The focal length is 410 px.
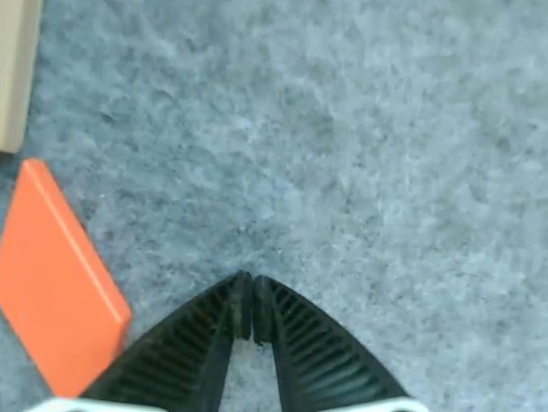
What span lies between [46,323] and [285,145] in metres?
0.081

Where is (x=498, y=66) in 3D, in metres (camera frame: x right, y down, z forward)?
(0.066, -0.041, 0.121)

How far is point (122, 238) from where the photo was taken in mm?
113

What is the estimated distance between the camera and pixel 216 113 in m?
0.112

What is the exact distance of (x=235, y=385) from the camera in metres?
0.120

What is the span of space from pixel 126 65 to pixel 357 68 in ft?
0.213

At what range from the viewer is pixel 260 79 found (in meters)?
0.116

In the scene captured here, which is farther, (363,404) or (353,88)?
(353,88)

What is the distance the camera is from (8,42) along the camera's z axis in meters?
0.105

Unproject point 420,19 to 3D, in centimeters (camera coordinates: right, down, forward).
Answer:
(4.2, -5.3, 11.8)

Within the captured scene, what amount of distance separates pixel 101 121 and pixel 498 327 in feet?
0.434

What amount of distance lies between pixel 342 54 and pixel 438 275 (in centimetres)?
7.2

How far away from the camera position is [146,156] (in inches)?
4.41

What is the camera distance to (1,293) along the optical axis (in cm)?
11.3

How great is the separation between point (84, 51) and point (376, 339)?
119 mm

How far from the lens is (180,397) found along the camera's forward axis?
81 mm

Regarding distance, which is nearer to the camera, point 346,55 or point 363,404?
point 363,404

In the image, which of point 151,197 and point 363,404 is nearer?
point 363,404

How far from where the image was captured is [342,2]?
0.116 metres

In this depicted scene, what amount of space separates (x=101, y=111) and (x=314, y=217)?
0.065 meters

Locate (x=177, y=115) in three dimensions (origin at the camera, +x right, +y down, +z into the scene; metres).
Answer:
(-0.026, -0.024, 0.112)
